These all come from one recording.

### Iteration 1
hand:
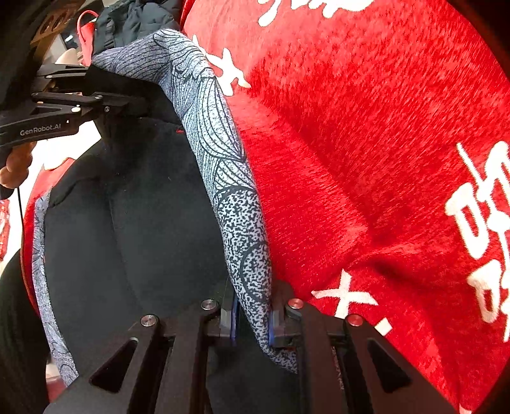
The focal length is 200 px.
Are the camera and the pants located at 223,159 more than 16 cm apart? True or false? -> False
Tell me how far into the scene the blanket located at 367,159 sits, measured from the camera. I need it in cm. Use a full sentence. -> Looking through the camera, the blanket located at 367,159 is about 15.5 cm away.

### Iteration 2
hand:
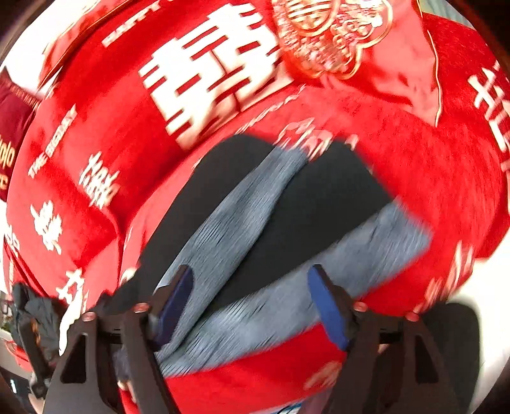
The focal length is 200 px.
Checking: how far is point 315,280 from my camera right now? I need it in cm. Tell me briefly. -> Point 315,280 is at a depth of 10.2 cm.
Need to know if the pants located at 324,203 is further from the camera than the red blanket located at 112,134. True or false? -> False

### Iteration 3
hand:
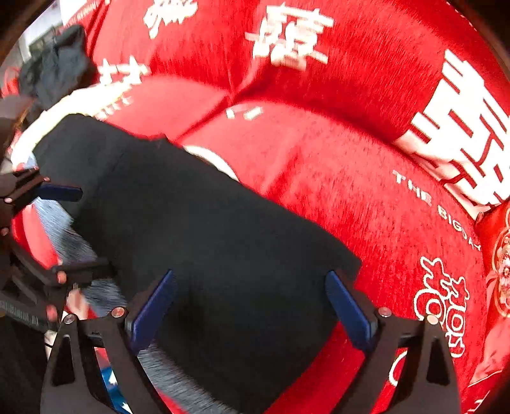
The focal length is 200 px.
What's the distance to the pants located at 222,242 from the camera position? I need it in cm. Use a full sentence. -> In camera coordinates, the pants located at 222,242 have a depth of 13.6 cm.
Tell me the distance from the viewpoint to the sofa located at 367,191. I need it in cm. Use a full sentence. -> Looking through the camera, the sofa located at 367,191 is about 21.9 cm away.

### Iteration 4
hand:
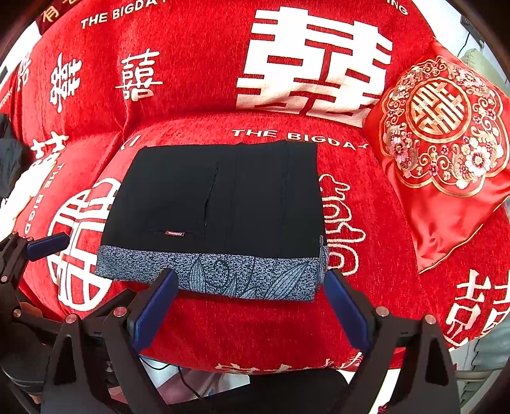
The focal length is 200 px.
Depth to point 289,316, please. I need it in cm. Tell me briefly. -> In camera coordinates, point 289,316 has a depth of 21.5 cm.
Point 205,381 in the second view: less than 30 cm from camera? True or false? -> True
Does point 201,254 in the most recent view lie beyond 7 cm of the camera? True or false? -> True
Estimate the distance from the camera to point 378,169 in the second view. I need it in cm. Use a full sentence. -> From where the picture was taken, point 378,169 in the second view is about 16.7 cm away.
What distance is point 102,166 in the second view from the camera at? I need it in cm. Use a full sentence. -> Looking through the camera, point 102,166 in the second view is about 40.3 cm away.
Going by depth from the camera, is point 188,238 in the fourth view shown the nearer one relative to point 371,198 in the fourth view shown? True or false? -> True
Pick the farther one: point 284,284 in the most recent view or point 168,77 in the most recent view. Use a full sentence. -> When point 284,284 in the most recent view and point 168,77 in the most recent view are compared by camera distance, the farther is point 168,77 in the most recent view.
